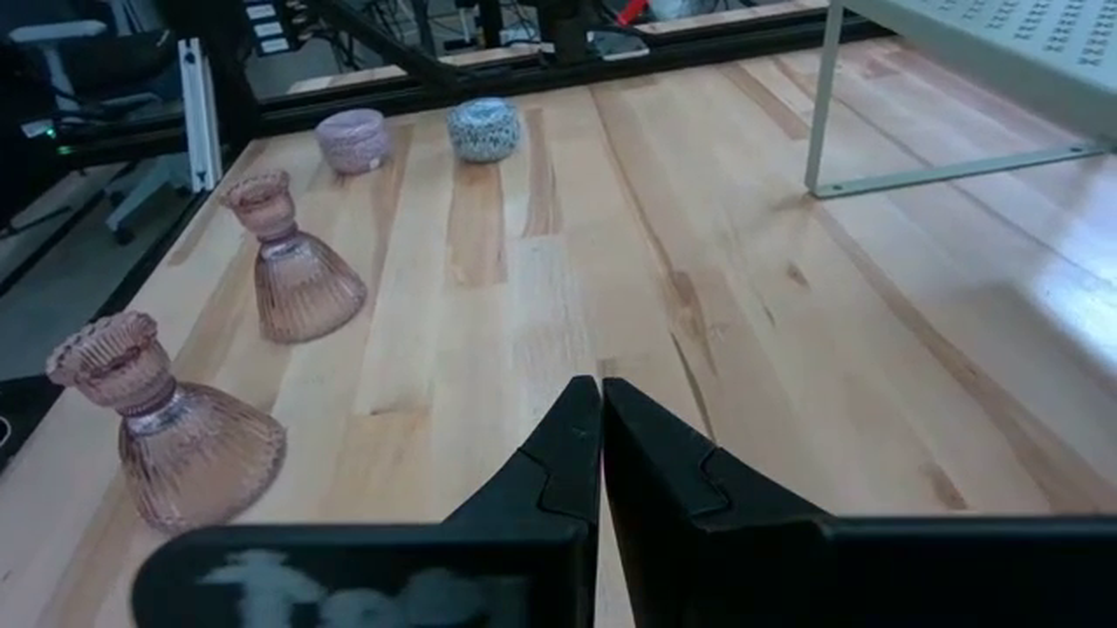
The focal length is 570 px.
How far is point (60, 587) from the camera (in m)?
0.24
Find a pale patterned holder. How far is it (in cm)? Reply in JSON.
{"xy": [203, 445], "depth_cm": 25.1}
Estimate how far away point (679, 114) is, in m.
0.52
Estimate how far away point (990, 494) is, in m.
0.22
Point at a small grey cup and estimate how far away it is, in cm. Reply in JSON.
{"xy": [482, 121], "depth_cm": 47.6}
